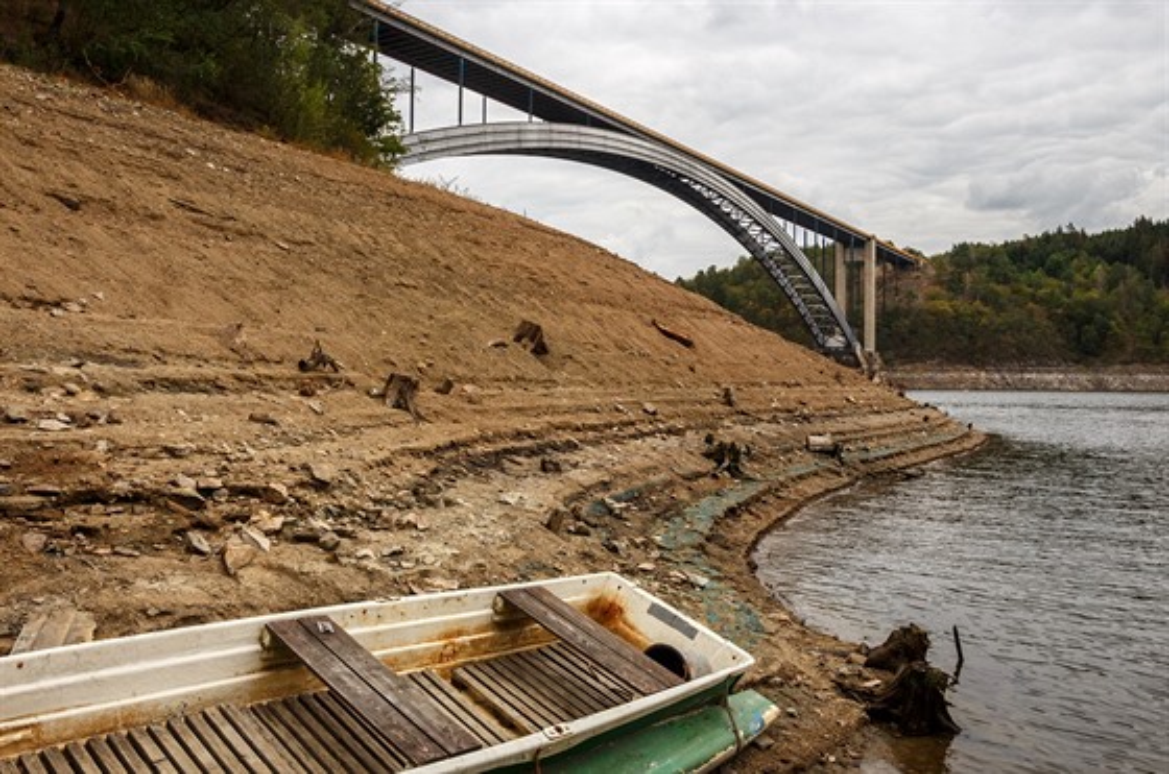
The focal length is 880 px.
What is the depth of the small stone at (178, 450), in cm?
907.0
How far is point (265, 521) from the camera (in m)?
8.30
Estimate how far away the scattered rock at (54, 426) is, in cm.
868.0
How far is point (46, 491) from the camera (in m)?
7.41
